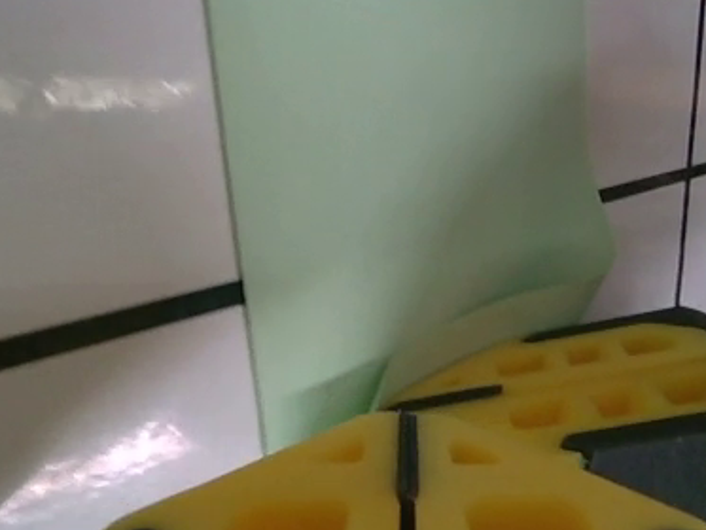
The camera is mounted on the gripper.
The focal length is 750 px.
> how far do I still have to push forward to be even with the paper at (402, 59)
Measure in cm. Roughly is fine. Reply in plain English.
5 centimetres in the pointing direction.
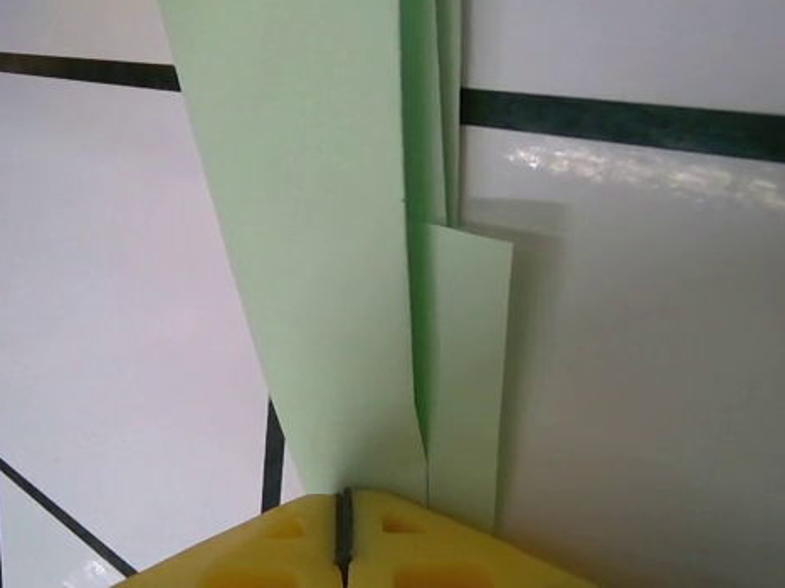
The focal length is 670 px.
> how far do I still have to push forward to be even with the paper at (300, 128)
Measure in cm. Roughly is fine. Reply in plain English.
2 centimetres in the pointing direction.
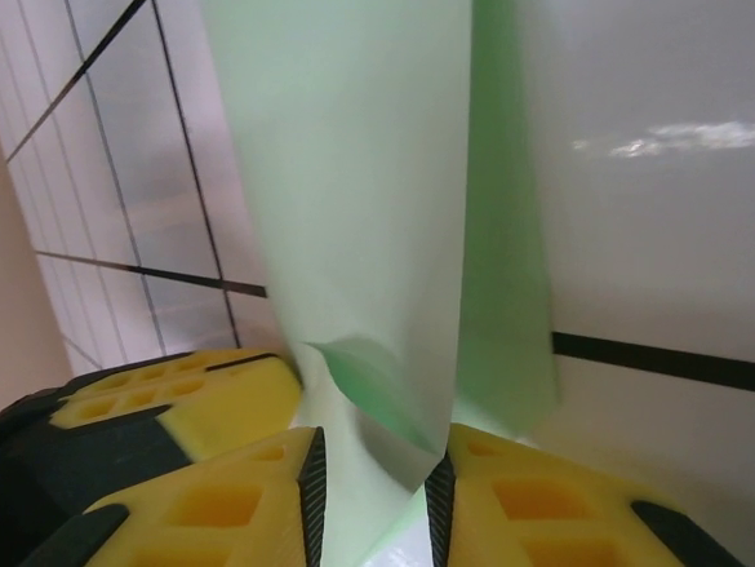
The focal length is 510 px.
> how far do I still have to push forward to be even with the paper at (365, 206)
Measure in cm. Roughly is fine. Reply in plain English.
4 centimetres in the pointing direction.
